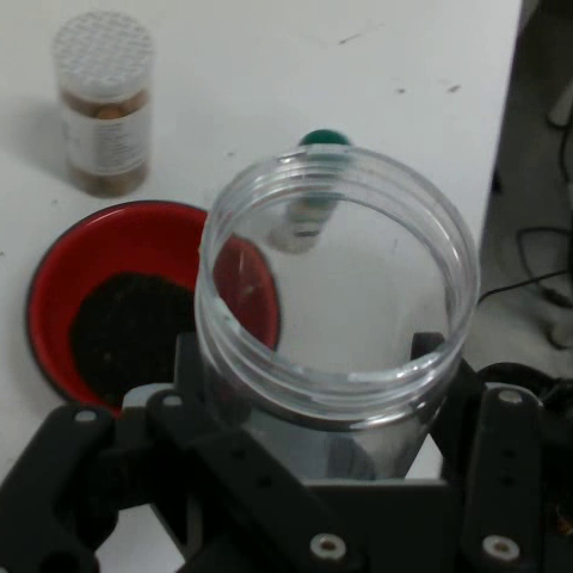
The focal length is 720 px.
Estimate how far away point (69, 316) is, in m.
0.469
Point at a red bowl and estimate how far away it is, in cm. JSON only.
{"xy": [151, 238], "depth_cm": 48.3}
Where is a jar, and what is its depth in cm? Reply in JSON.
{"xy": [103, 48], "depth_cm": 45.2}
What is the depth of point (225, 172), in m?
0.561
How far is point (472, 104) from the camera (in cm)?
61.5
